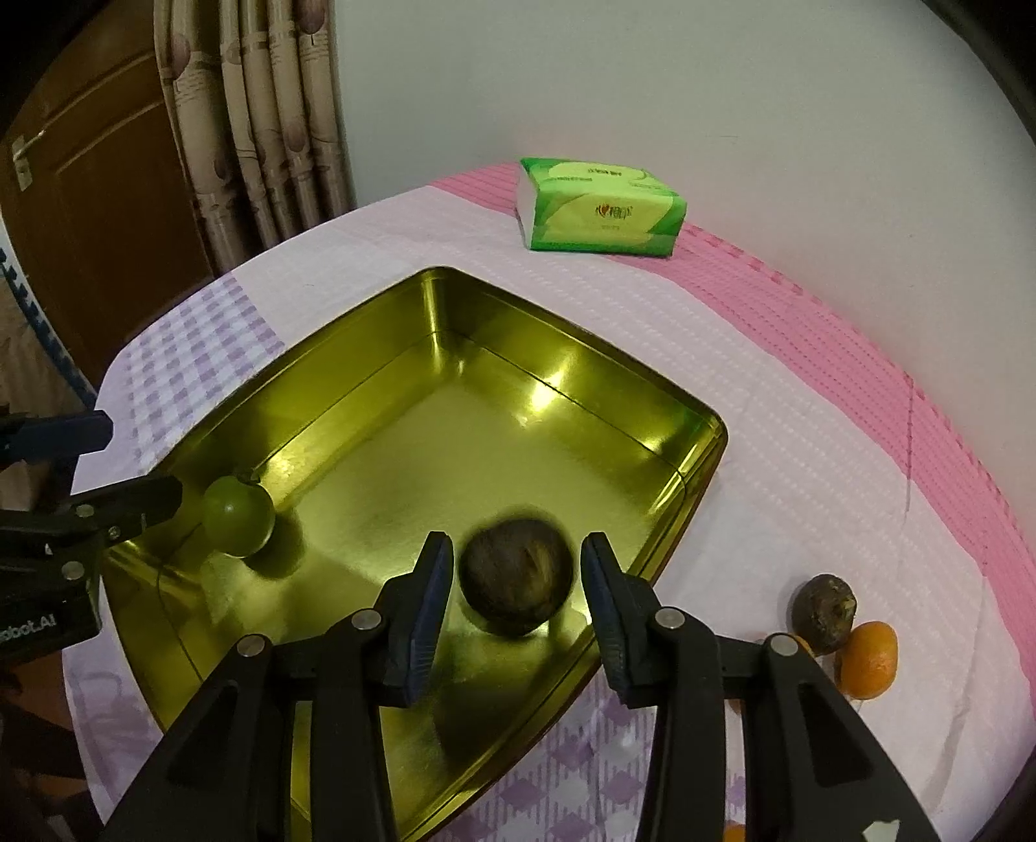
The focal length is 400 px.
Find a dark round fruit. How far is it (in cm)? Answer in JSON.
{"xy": [518, 586], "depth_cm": 10.2}
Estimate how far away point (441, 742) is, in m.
0.116
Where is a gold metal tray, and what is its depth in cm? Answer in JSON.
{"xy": [421, 466], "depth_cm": 18.4}
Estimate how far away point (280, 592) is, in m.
0.144
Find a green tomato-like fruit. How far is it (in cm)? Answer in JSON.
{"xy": [237, 515], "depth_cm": 13.6}
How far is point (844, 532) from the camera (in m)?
0.168
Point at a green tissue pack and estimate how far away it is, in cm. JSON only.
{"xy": [599, 207], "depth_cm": 27.4}
